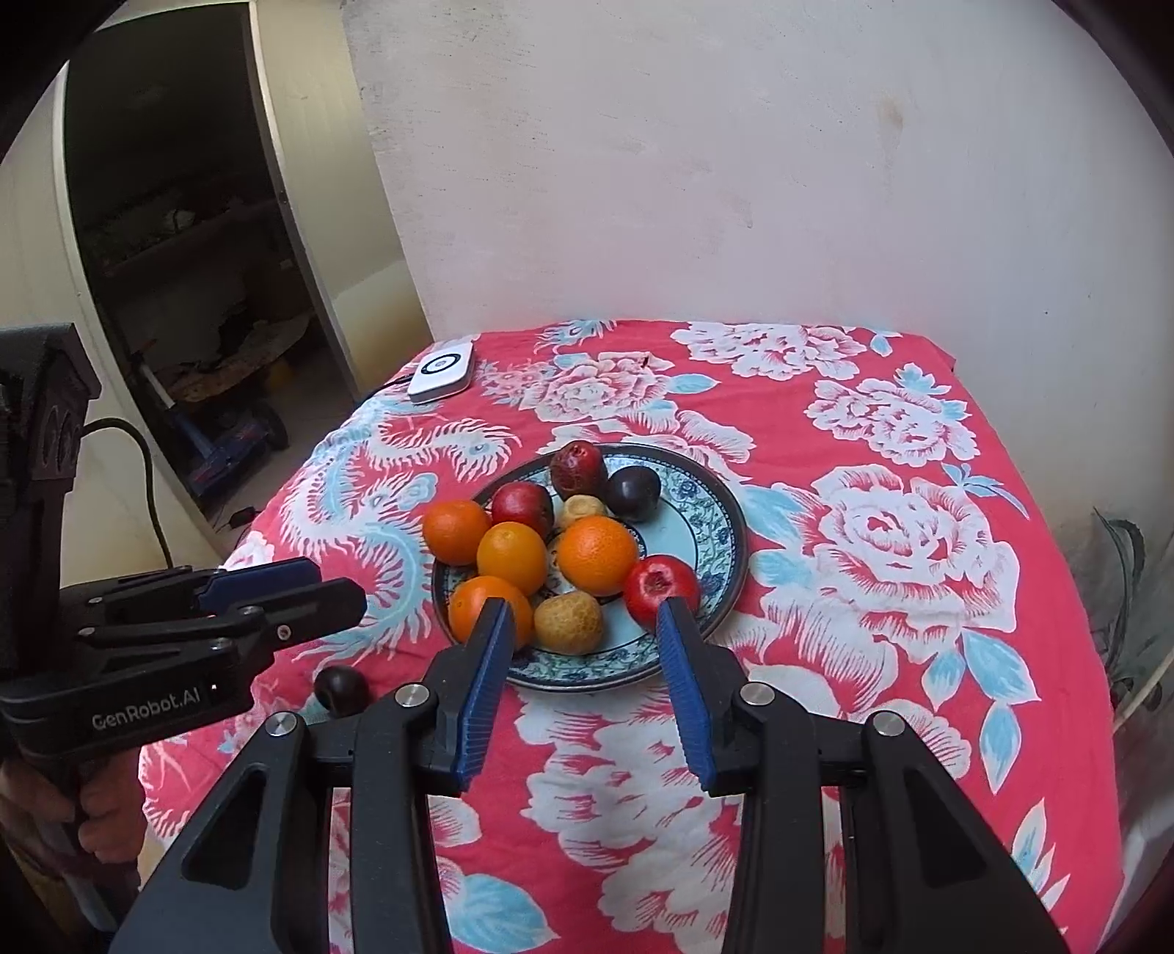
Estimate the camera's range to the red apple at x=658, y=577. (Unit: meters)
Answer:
0.162 meters
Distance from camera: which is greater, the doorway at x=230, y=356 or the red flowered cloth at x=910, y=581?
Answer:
the doorway
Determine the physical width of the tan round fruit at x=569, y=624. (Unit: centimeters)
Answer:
2.6 centimeters
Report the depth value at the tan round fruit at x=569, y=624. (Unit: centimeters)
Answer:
16.1 centimeters
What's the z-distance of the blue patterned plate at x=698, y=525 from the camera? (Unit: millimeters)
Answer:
213 millimeters
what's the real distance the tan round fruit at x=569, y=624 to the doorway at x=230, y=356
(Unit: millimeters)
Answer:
3242 millimeters
